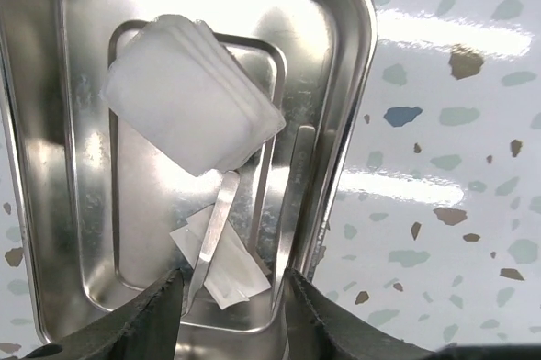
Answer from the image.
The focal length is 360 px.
After exchanging the two side halves of this picture, would the right half contain the part of the steel tray at (73, 220)?
Yes.
Which vertical rule-of-thirds line is the steel tray at (73, 220) nearer to: right or left?
Left.
